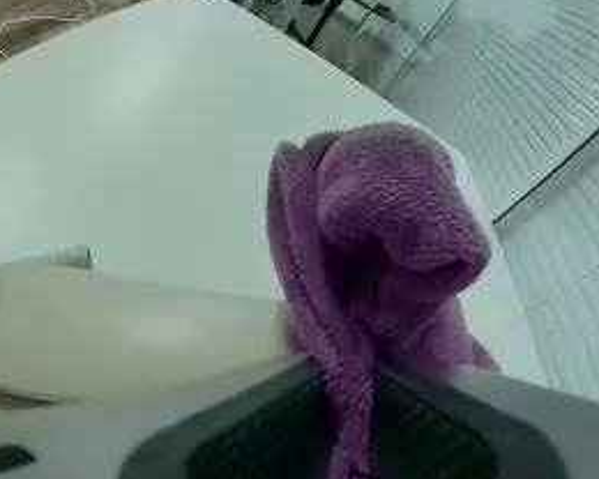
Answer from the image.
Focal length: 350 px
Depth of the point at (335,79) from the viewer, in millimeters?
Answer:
537
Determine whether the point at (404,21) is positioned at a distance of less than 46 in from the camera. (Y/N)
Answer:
N
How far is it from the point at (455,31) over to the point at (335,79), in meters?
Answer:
0.814
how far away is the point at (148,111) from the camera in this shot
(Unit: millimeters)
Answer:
286
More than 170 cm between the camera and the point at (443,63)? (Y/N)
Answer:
N
